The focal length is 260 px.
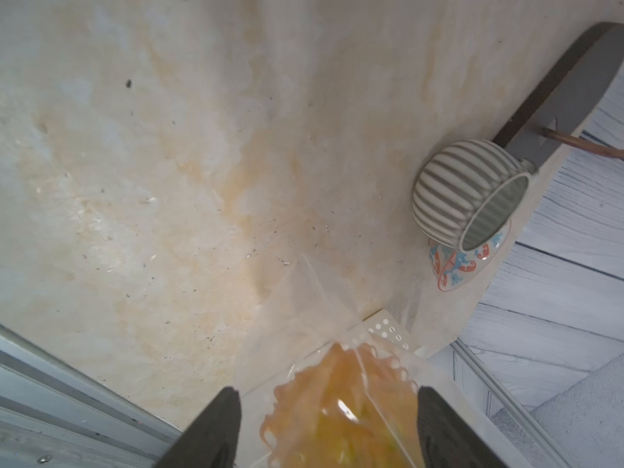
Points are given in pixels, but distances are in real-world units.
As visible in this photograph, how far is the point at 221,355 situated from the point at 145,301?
0.12 m

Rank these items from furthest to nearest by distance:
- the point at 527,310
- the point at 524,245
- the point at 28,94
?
1. the point at 527,310
2. the point at 524,245
3. the point at 28,94

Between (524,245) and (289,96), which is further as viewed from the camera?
(524,245)

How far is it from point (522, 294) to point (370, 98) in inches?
25.66

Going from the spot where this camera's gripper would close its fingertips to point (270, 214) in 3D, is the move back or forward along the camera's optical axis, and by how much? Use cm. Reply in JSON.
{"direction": "forward", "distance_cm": 12.9}

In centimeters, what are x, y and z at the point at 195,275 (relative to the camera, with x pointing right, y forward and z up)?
(-9.7, 22.0, -3.3)

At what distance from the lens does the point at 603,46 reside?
0.27m

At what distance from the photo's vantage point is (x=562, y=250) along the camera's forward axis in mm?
501

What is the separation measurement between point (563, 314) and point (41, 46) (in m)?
0.82

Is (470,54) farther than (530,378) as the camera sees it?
No

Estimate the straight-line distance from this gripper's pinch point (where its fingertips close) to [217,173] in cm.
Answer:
14.6

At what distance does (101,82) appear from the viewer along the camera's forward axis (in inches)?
5.23

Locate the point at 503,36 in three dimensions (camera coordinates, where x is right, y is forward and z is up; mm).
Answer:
(165, 229, 158)

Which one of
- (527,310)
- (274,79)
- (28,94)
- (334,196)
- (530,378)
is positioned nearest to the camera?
(28,94)

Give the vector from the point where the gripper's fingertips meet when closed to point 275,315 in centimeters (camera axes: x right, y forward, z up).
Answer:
(-4.4, 20.6, -3.3)

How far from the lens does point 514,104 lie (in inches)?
11.37

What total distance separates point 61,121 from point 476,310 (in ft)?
2.97

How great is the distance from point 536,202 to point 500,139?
0.27 m

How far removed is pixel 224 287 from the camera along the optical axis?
0.793 ft

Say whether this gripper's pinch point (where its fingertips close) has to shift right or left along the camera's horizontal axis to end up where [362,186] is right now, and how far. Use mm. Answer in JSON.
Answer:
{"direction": "right", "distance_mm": 46}

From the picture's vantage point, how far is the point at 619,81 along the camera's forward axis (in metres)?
0.36

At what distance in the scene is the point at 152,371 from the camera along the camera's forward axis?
0.850ft

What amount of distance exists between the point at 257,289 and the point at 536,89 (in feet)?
1.20

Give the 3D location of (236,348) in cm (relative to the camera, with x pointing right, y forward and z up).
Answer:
(-8.8, 30.3, -12.6)

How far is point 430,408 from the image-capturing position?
0.08 metres

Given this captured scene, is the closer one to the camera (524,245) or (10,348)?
(10,348)

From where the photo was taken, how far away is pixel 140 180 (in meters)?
0.16
